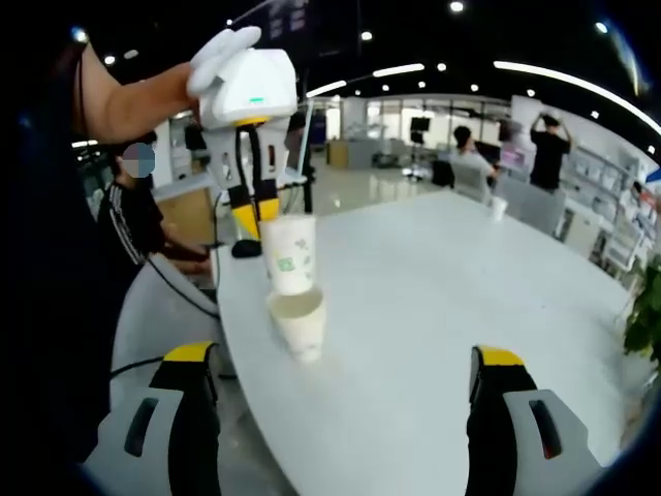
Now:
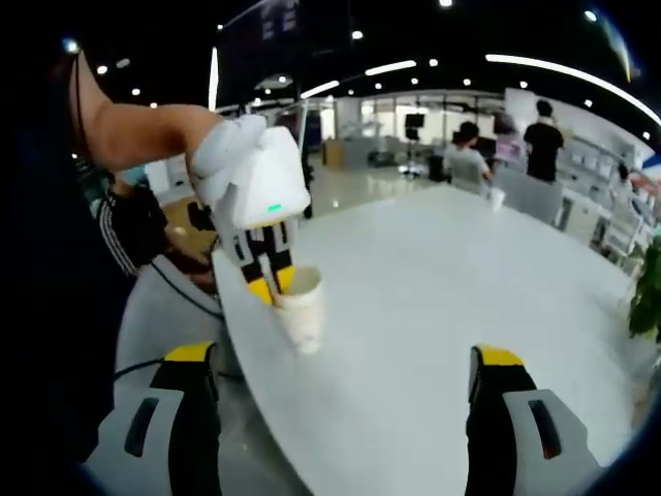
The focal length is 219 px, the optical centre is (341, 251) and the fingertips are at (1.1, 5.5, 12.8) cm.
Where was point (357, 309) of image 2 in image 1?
[357, 315]
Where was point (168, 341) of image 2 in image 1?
[165, 341]
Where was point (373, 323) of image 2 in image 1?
[372, 330]
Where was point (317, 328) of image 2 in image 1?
[316, 335]
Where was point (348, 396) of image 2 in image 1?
[346, 402]
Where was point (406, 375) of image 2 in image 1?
[404, 382]
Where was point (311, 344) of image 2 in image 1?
[312, 353]
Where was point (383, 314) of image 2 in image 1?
[382, 321]
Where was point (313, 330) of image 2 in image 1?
[315, 339]
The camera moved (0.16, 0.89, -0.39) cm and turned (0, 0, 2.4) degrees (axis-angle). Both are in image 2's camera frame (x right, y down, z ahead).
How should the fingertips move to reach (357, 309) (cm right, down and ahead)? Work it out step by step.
Match in image 1: (357, 315)
Lens distortion: small
Without the rotation = (357, 315) rotated by (0, 0, -2.4) degrees = (360, 314)
Shift in y = 314 - 309 = 5 px, too small to triangulate
Depth: about 38.2 cm
Right of the camera: about 3.0 cm
Down from the camera: about 10.4 cm
From the fingertips = (right, down, depth) - fingertips = (3.0, 10.4, 38.2) - (1.1, 5.5, 12.8) = (1.9, 4.9, 25.4) cm
If I closed now, would that point be between the fingertips? no
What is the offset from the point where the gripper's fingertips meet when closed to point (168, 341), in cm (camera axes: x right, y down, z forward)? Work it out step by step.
Match in image 1: (165, 341)
Lens distortion: too large to triangulate
Depth: about 20.5 cm
Right of the camera: about -22.9 cm
Down from the camera: about 12.0 cm
From the fingertips = (right, down, depth) - fingertips = (-22.9, 12.0, 20.5) - (1.1, 5.5, 12.8) = (-24.0, 6.5, 7.7) cm
If I closed now, would that point be between the fingertips? no
